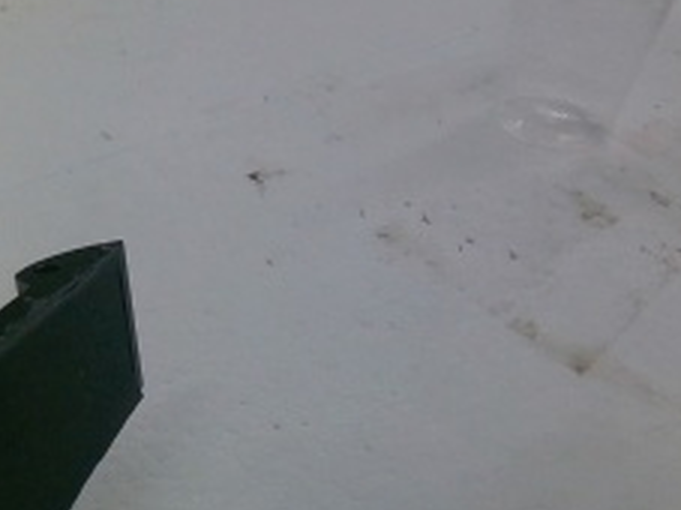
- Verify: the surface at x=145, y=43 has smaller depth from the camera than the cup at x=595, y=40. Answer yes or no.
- No
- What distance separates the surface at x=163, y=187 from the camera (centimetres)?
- 21.2 cm
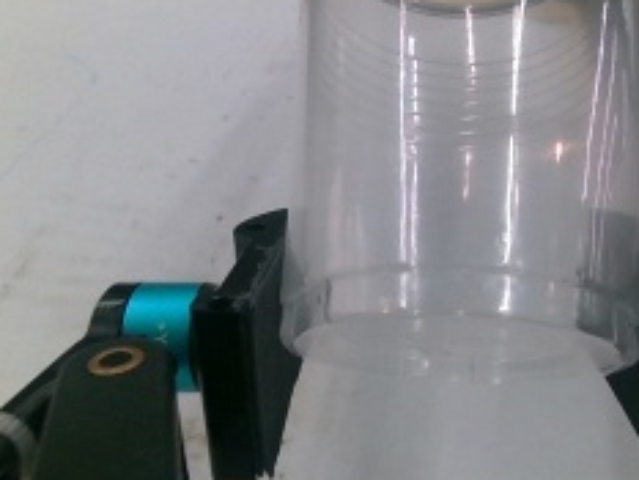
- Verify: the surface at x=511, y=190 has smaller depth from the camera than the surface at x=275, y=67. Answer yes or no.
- Yes
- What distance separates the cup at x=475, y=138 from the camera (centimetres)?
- 7.8 cm
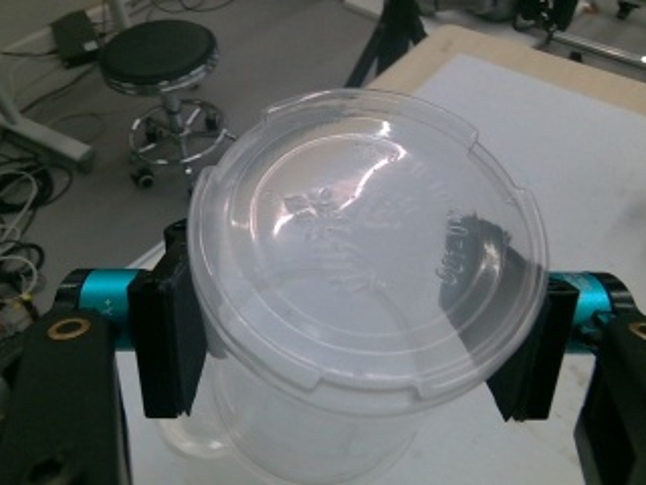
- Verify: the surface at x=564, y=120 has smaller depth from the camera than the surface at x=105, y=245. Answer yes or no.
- Yes
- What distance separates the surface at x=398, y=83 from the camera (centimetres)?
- 67.0 cm
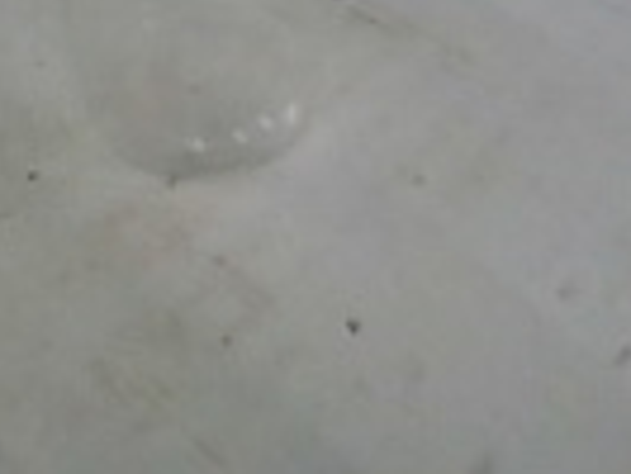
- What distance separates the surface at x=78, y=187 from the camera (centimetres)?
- 19.4 cm
